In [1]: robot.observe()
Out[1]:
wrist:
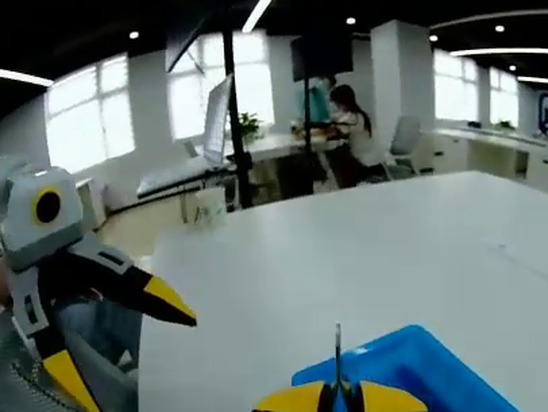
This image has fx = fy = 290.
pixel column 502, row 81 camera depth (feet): 14.2
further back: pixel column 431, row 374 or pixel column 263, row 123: pixel column 263, row 123
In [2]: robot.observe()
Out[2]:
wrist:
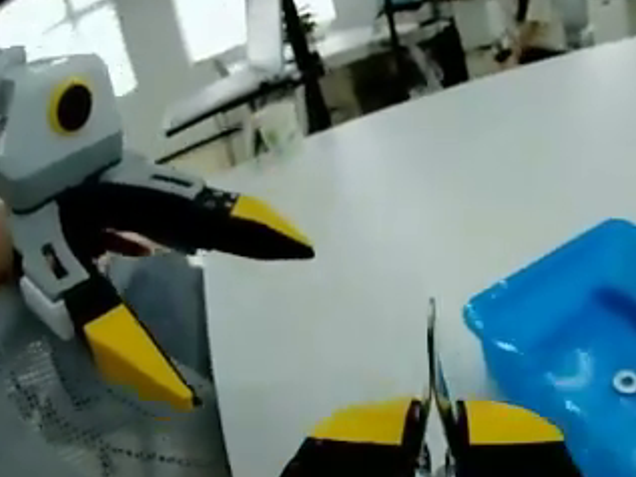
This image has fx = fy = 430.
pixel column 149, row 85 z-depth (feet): 12.7
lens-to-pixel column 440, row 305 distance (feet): 0.9
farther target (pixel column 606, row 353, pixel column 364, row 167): pixel column 364, row 167
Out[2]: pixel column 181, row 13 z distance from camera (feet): 11.9
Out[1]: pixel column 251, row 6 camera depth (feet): 10.7
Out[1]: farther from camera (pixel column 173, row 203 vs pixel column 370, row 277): pixel column 173, row 203
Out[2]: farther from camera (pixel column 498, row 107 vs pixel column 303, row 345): pixel column 498, row 107
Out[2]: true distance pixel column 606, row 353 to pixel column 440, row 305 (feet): 0.4
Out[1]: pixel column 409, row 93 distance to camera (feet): 11.5
